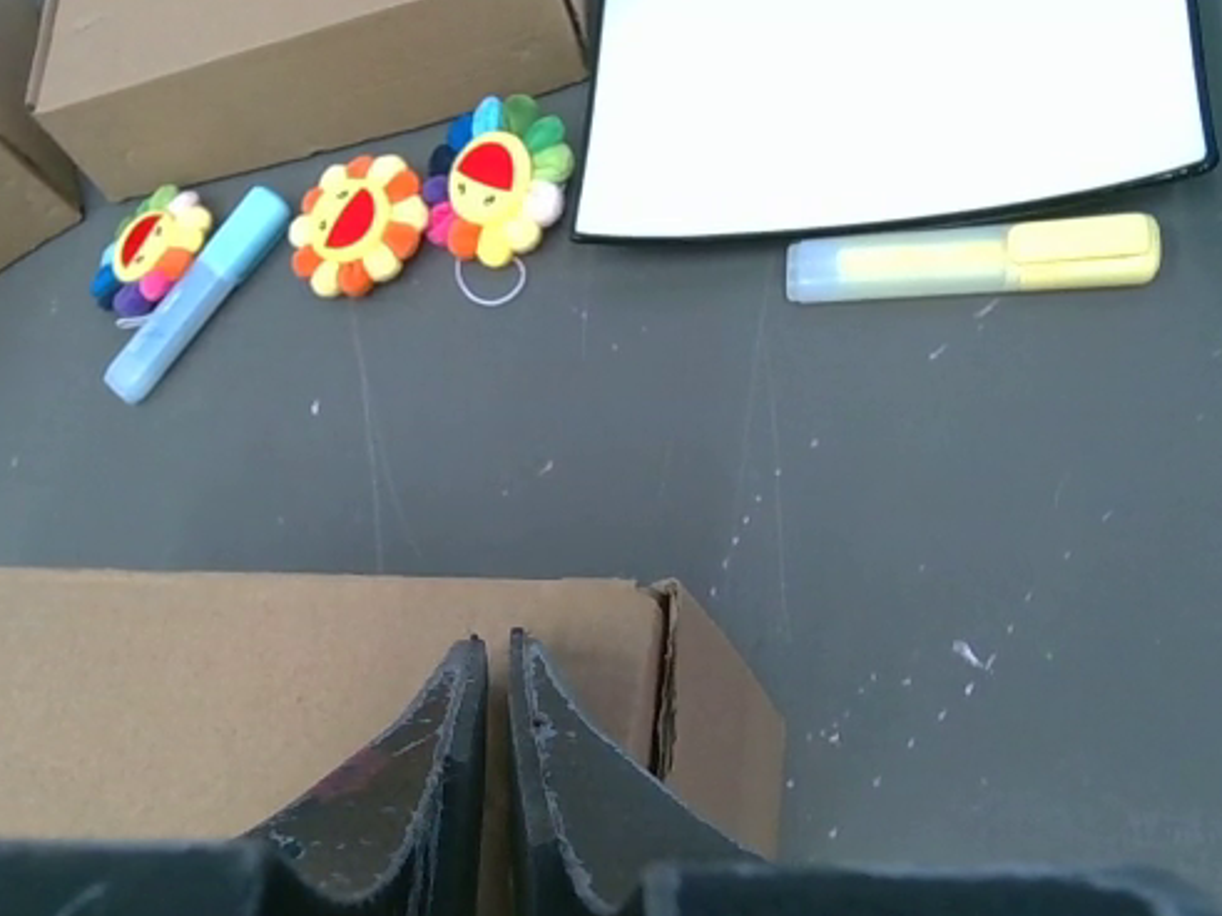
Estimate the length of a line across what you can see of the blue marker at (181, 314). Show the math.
Real size ~ 11.6 cm
Edges: (118, 392), (278, 198)
Size in the image = sqrt((278 - 118)**2 + (392 - 198)**2) = 251 px
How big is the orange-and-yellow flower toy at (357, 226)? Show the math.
Real size ~ 6.7 cm
Edges: (311, 287), (406, 165)
Size in the image = sqrt((406 - 311)**2 + (287 - 165)**2) = 155 px
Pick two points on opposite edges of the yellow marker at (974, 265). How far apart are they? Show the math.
Real size ~ 2.2 cm
Edges: (971, 227), (976, 291)
Size in the image = sqrt((976 - 971)**2 + (291 - 227)**2) = 64 px
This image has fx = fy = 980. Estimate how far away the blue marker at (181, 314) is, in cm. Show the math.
Depth = focal length * real size / size in the image = 980 * 11.6 / 251 = 45.3 cm
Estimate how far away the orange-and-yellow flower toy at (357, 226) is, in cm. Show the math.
Depth = focal length * real size / size in the image = 980 * 6.7 / 155 = 42.4 cm
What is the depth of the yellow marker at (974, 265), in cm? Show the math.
Depth = focal length * real size / size in the image = 980 * 2.2 / 64 = 33.7 cm
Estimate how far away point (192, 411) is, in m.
0.44
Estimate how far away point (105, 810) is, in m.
0.17
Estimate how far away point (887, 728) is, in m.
0.30
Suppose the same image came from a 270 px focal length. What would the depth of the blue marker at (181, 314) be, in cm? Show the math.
Depth = focal length * real size / size in the image = 270 * 11.6 / 251 = 12.5 cm
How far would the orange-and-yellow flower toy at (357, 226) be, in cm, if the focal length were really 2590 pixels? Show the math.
Depth = focal length * real size / size in the image = 2590 * 6.7 / 155 = 112.0 cm
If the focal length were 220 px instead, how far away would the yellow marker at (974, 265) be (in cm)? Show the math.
Depth = focal length * real size / size in the image = 220 * 2.2 / 64 = 7.6 cm
